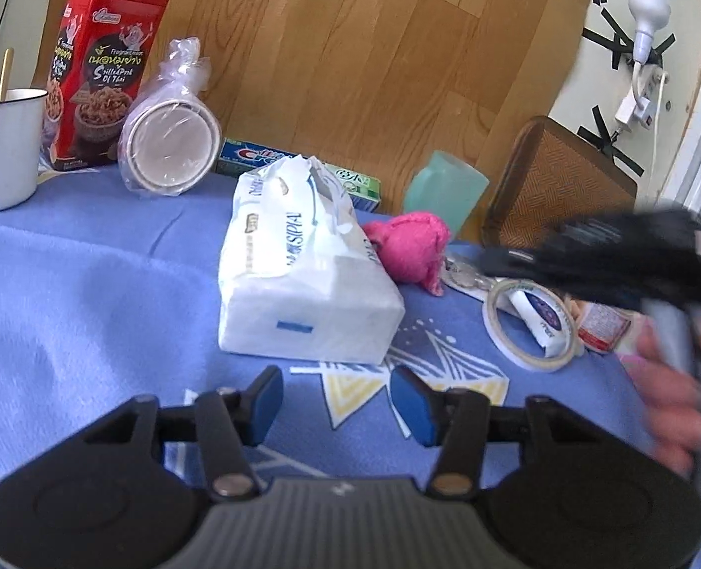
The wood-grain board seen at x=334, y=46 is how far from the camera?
About 15.6 in.
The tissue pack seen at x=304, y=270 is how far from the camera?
About 6.3 in.
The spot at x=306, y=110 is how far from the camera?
About 17.3 in.
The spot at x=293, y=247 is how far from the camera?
About 6.4 in.
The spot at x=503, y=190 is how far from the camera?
About 20.3 in.
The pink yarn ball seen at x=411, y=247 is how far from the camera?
About 10.6 in.
